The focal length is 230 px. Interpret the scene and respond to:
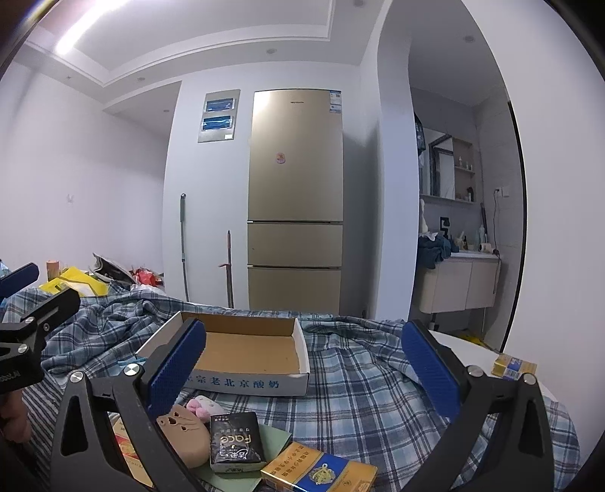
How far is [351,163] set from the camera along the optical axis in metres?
1.683

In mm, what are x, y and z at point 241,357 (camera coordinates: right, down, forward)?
(-100, 172, 348)

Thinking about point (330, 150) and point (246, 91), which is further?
point (246, 91)

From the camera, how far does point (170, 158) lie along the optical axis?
66.81 inches

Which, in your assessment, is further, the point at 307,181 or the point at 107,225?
the point at 107,225

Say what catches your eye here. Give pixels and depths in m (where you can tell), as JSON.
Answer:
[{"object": "tan squishy toy", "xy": [185, 432], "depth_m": 0.146}, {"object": "pink-and-white plush", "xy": [205, 407], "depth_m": 0.195}, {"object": "black tissue pack", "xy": [235, 447], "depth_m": 0.145}, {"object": "small yellow pack", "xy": [514, 365]}]

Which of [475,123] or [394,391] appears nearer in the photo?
[394,391]

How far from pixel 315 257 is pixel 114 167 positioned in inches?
113.95

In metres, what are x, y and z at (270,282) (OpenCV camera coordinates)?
(-0.175, 0.163, 1.285)

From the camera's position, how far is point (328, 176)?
1212 mm

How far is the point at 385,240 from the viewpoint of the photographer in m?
1.309

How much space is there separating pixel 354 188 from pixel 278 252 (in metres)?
0.840

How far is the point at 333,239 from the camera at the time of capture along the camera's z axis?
125.2 centimetres

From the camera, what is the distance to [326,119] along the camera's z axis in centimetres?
116.8

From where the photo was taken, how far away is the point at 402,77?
1162mm

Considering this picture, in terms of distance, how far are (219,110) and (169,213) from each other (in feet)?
3.231

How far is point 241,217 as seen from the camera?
5.728ft

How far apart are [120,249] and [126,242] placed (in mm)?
149
